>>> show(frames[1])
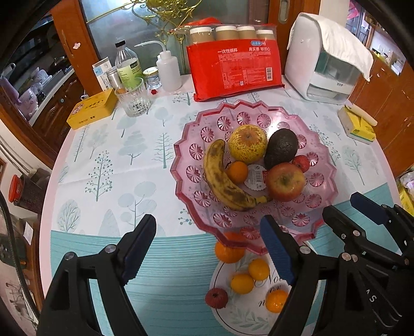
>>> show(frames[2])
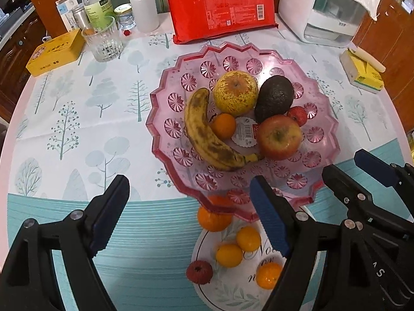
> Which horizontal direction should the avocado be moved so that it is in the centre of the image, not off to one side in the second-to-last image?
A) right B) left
B)
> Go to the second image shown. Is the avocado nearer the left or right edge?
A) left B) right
B)
